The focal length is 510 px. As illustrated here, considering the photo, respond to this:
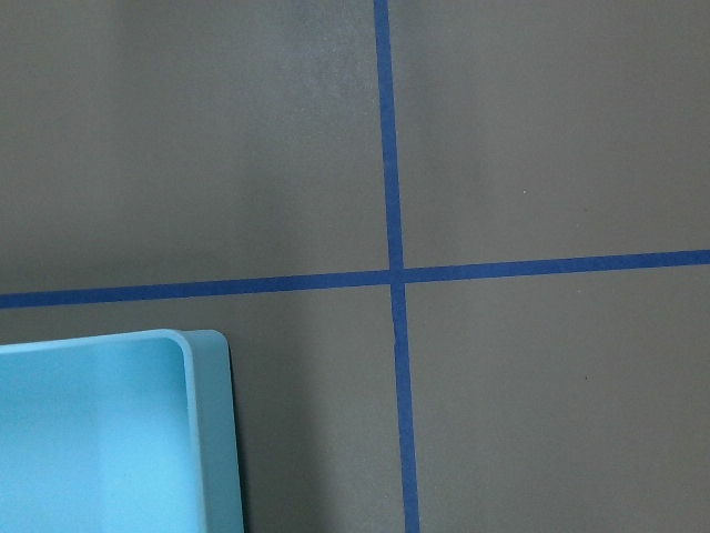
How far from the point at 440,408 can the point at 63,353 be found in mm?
270

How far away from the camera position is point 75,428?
14.15 inches

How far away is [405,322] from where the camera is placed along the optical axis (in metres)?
0.364

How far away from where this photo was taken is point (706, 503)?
0.359 m

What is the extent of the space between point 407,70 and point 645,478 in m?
0.335

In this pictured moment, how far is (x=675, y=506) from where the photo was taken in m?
0.359

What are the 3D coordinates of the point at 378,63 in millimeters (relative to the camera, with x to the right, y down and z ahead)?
(17, -145, 369)

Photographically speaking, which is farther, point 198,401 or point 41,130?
point 41,130

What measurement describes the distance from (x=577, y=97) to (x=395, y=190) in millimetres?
147

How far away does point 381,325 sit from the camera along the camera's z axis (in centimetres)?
36.4

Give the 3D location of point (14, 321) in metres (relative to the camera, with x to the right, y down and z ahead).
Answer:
(-0.244, 0.041, 0.366)

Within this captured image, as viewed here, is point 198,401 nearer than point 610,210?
Yes

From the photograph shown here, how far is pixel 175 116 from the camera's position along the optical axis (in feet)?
1.210

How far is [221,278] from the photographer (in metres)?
0.366

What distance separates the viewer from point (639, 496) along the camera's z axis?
35.9 centimetres

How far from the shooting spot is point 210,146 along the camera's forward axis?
368mm

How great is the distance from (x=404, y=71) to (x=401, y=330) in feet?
0.609

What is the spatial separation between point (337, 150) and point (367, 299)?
10.9cm

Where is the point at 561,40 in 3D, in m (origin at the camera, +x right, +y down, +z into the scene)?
(0.149, -0.161, 0.368)

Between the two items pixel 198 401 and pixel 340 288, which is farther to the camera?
pixel 340 288

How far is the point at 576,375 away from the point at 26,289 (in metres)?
0.398
